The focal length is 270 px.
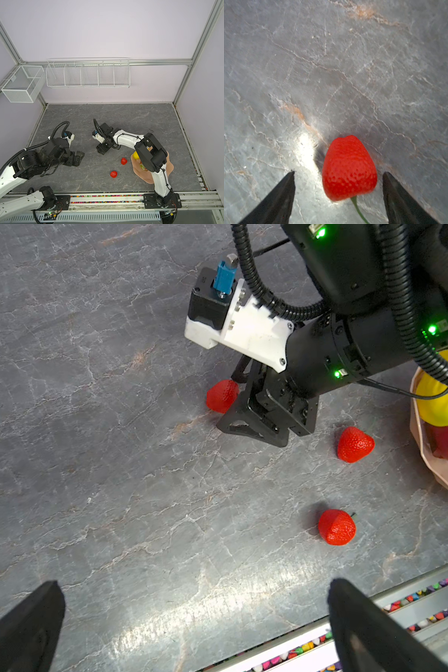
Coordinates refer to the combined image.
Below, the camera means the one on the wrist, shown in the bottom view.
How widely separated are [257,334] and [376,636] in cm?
19.8

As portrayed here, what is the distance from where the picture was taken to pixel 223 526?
0.320 metres

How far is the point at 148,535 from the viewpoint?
0.295 metres

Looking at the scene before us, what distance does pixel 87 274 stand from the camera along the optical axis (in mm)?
333

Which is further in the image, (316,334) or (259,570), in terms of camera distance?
(259,570)

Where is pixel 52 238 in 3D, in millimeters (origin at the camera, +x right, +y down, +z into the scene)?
(-232, -264, 330)

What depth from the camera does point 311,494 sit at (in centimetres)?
35.7

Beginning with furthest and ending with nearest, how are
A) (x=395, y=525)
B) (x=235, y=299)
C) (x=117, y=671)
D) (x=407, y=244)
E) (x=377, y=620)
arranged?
(x=395, y=525) → (x=117, y=671) → (x=235, y=299) → (x=407, y=244) → (x=377, y=620)

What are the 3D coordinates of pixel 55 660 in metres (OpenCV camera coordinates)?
(-0.171, 0.201, 0.251)

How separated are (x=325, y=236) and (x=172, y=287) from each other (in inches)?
10.37

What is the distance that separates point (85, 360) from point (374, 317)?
0.297 metres

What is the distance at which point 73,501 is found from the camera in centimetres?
28.0

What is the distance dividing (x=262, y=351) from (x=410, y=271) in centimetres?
9.7

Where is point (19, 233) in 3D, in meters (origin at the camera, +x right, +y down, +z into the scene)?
(-0.273, -0.268, 0.319)

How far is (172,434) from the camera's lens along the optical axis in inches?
12.74

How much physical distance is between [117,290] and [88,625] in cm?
37.9

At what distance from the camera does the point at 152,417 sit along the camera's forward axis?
1.054ft

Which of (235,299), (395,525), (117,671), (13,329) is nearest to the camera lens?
(235,299)

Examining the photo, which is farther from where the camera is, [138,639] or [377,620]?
[138,639]

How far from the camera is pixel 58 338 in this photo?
12.11 inches

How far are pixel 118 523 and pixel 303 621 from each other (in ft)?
0.776

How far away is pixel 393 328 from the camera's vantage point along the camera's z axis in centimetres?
18.1

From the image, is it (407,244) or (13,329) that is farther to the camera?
(13,329)
